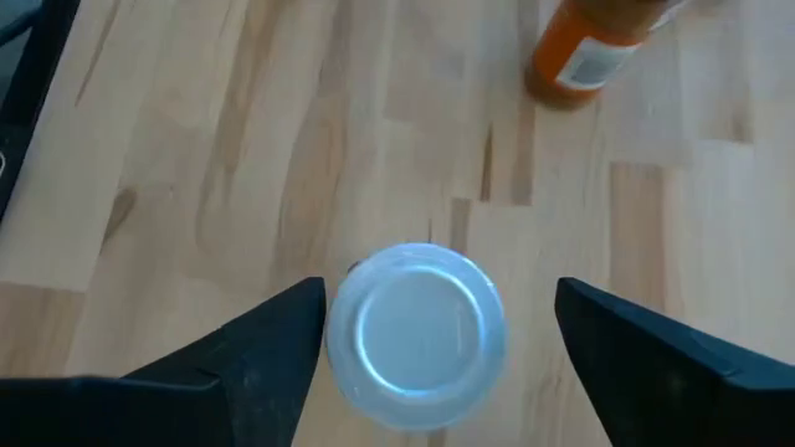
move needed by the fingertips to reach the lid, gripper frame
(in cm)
left: 0.8 centimetres, down: 0.4 centimetres, back: 1.5 centimetres

